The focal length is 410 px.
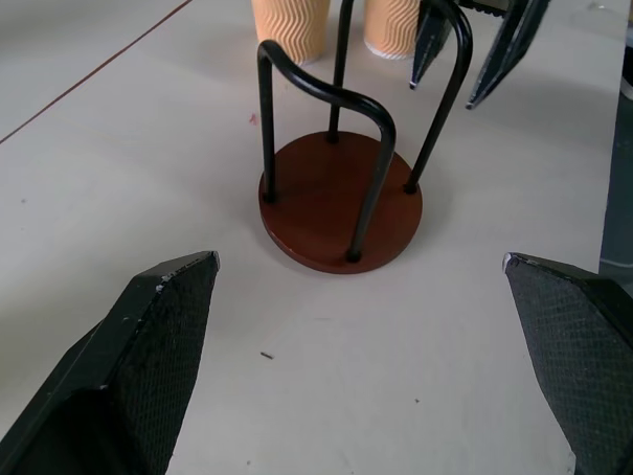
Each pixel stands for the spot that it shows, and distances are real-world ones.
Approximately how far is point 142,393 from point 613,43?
494 mm

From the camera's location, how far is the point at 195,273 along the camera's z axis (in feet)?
0.28

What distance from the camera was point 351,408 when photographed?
19.6 cm

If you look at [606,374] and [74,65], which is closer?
[606,374]

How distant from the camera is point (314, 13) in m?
0.29

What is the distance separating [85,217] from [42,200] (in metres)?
0.03

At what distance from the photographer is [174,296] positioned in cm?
7.5

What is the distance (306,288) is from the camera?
22.6 centimetres

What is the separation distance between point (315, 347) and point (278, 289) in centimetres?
3.7

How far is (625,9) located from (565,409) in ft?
1.70

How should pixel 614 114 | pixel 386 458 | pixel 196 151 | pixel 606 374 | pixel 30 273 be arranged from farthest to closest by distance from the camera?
1. pixel 614 114
2. pixel 196 151
3. pixel 30 273
4. pixel 386 458
5. pixel 606 374

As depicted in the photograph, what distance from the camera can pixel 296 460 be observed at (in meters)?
0.18

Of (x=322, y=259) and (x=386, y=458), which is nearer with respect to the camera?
(x=386, y=458)

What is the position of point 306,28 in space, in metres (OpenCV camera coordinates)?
(-0.008, -0.154, 0.300)

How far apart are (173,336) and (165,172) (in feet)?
0.68

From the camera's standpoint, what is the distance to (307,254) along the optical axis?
22.6 cm

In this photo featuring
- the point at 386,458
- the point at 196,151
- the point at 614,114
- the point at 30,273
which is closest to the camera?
the point at 386,458

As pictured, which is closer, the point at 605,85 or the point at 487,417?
the point at 487,417

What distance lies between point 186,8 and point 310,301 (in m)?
0.29

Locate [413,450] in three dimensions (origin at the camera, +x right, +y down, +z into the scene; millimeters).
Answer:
(45, 99, 189)

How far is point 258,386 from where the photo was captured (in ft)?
0.65

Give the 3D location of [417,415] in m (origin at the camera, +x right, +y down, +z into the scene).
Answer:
(0.049, 0.086, 0.197)

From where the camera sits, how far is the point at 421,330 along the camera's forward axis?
21.9 centimetres
